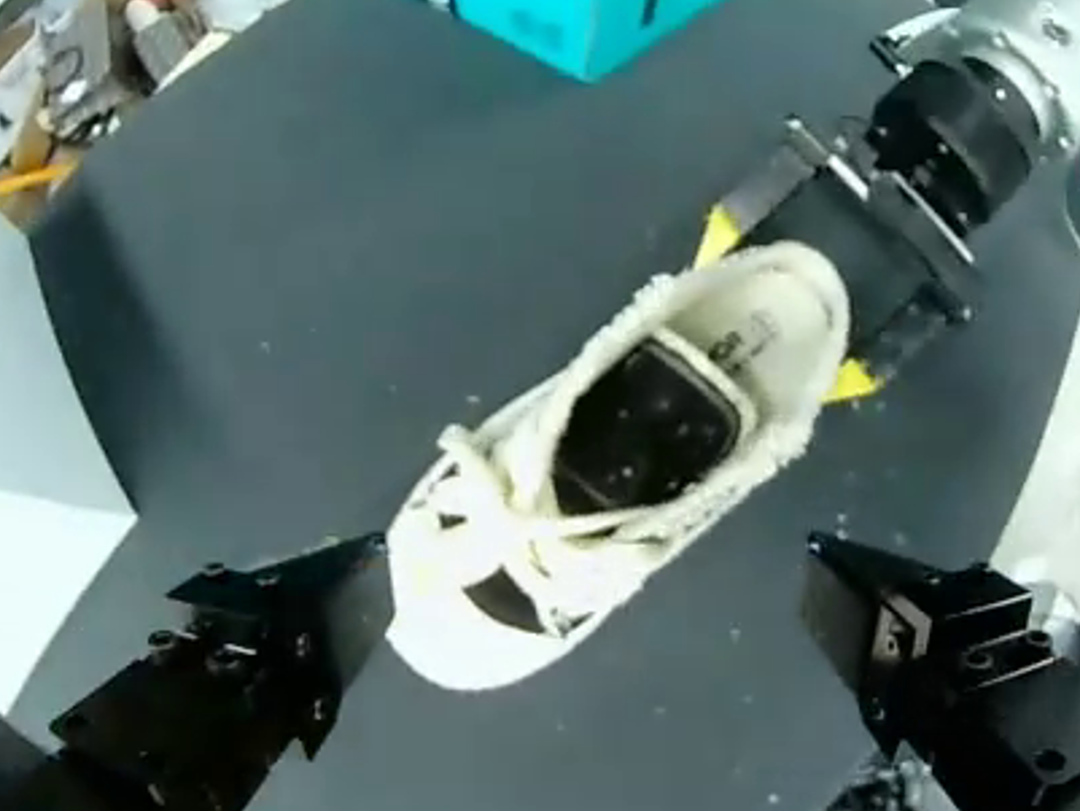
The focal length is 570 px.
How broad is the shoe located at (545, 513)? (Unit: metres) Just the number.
0.07
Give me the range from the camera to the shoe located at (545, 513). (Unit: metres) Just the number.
0.18
